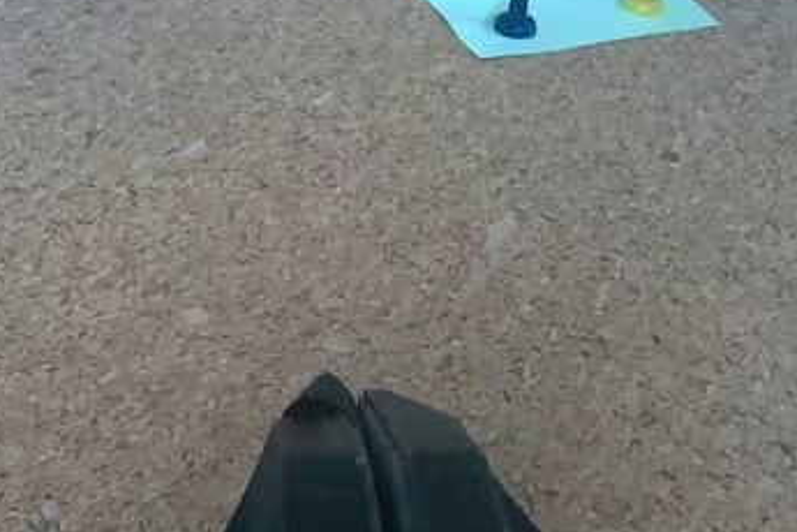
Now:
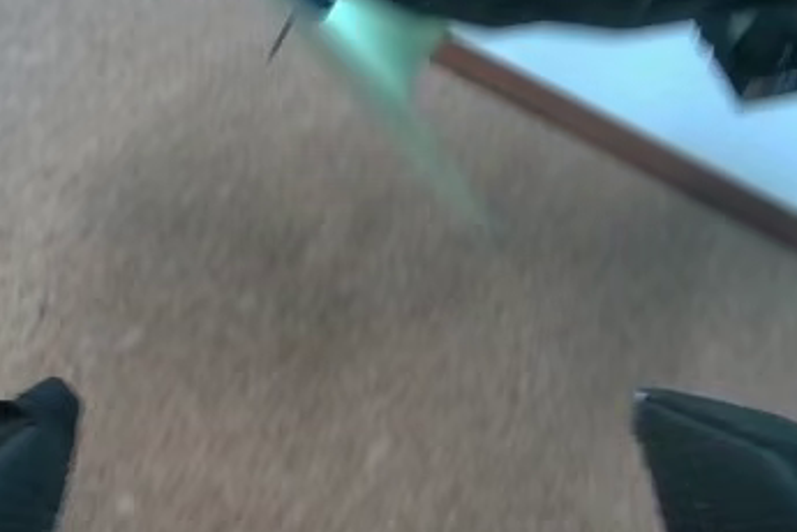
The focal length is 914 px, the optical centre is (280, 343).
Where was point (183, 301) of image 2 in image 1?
[251, 109]
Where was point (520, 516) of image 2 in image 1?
[691, 286]
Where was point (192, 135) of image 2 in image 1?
out of view
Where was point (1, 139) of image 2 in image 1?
out of view
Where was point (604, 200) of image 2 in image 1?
out of view
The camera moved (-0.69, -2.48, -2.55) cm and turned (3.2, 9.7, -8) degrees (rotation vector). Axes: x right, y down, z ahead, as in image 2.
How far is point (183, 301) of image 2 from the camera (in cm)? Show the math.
Same point in image 1: (251, 109)
Lens distortion: small
Corrected for the turn = (251, 109) rotated by (-3.2, -9.7, 8) degrees = (125, 147)
Shift in y = 147 − 301 = -154 px
Pixels from centre = 147 − 343 = -196 px
Depth = (focal length × move down − pixels from centre × move ahead) ÷ shift = (914 × (-2.48) − (-196) × (-2.55)) ÷ (-154) = (-2266.72 − 499.8) ÷ (-154) = -2766.52 ÷ (-154) = 18.0 cm
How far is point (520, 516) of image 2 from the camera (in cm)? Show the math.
Same point in image 1: (691, 286)
Lens distortion: small
Corrected for the turn = (691, 286) rotated by (-3.2, -9.7, 8) degrees = (517, 383)
Shift in y = 383 − 516 = -133 px
Pixels from centre = 383 − 343 = 40 px
Depth = (focal length × move down − pixels from centre × move ahead) ÷ shift = (914 × (-2.48) − 40 × (-2.55)) ÷ (-133) = (-2266.72 − (-102)) ÷ (-133) = -2164.72 ÷ (-133) = 16.3 cm
